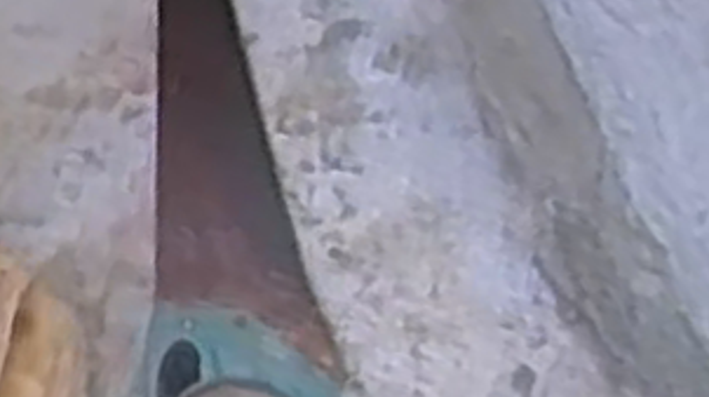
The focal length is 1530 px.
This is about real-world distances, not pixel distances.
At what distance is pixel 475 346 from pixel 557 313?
6.0cm

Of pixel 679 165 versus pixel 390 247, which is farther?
pixel 390 247

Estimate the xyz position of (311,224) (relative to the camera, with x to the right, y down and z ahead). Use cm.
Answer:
(-3.1, 1.8, 108.9)

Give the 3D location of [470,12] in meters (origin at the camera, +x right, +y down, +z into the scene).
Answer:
(0.083, -0.133, 1.108)

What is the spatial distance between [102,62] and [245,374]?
0.274 m

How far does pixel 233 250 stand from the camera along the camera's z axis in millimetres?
1053

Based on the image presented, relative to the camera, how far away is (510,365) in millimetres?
1057

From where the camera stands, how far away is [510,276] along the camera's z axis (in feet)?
3.531

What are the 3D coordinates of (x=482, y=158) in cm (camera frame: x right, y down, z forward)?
(9.1, -2.8, 110.1)

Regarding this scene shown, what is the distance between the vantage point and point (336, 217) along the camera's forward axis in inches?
42.99

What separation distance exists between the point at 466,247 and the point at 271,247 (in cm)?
13.8

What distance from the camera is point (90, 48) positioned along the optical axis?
1.137m

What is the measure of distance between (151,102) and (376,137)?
0.551 ft

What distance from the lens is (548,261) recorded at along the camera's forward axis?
41.50 inches

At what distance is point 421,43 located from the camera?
3.717 feet

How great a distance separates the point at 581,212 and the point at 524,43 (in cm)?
12.5

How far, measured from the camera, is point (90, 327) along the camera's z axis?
1038 mm

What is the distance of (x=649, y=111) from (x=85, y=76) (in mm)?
423

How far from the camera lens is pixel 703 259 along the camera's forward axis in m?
0.921

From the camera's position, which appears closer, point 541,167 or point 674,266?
point 674,266
